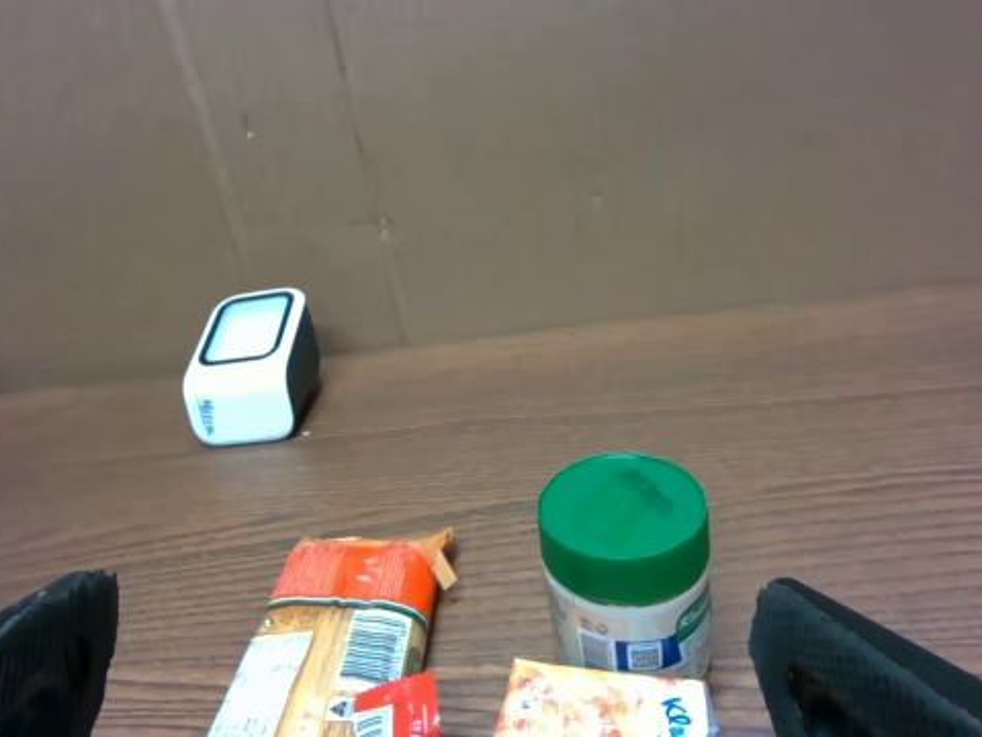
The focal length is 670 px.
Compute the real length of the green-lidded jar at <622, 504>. 8.5 cm
